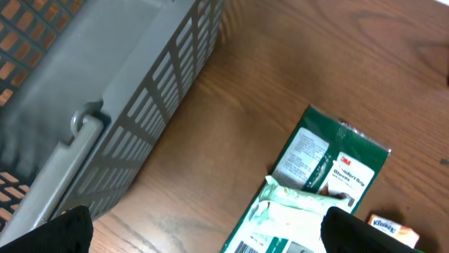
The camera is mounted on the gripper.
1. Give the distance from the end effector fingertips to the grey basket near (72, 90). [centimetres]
38.8 cm
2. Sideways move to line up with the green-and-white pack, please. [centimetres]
19.4 cm to the right
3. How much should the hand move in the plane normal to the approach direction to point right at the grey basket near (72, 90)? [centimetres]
21.5 cm to the left, 4.5 cm down
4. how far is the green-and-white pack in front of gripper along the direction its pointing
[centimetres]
25.4 cm
